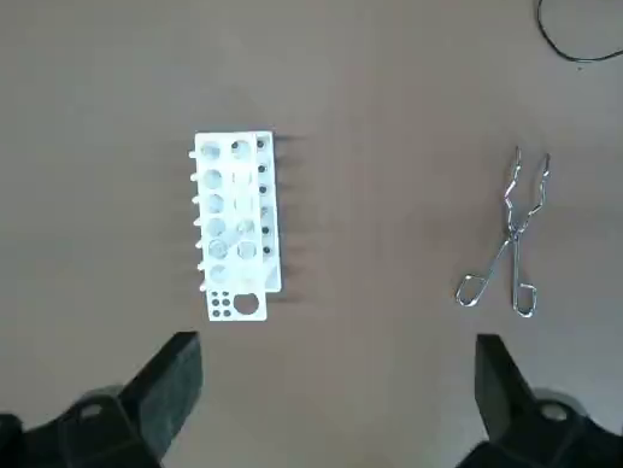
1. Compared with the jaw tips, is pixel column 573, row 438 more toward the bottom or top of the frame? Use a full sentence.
Pixel column 573, row 438 is closer to the bottom edge than the jaw tips.
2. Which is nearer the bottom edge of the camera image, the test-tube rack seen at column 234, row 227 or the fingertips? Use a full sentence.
The fingertips are nearer the bottom of the camera image than the test-tube rack seen at column 234, row 227.
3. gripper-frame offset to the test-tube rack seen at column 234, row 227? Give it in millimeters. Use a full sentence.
The hand-frame displacement from the fingertips to the test-tube rack seen at column 234, row 227 is 151mm to the left, 43mm down and 383mm forward.
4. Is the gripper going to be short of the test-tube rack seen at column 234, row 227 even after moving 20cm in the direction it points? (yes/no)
Yes
